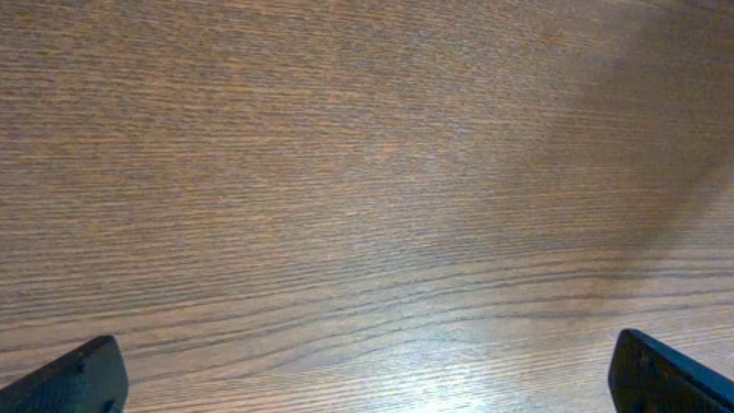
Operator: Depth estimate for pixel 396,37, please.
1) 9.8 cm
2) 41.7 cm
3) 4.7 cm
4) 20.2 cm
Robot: 4
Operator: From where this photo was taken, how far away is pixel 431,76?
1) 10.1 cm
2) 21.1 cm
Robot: 2
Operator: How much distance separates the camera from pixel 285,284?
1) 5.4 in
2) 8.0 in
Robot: 2
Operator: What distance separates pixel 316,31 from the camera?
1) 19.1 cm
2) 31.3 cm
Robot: 1
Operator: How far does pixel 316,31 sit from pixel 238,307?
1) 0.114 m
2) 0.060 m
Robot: 1
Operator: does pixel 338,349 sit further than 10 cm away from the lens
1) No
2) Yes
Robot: 2
